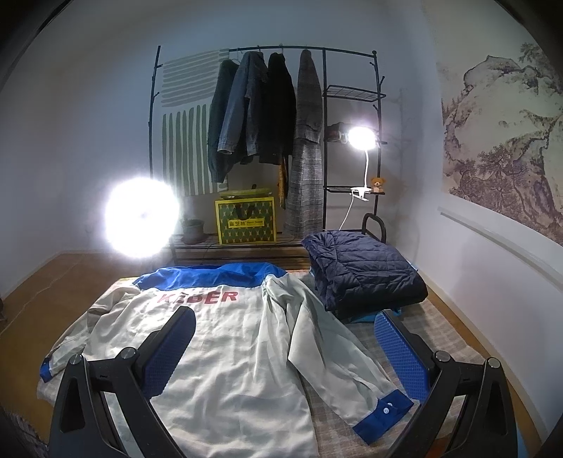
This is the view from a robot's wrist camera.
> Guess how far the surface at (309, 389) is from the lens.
33.8 centimeters.
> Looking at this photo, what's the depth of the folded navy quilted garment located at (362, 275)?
53.5 centimeters.
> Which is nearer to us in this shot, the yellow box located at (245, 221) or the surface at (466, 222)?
The surface at (466, 222).
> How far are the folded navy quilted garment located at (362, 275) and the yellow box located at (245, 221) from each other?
85.1 centimeters.
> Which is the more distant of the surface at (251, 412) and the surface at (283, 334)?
The surface at (283, 334).
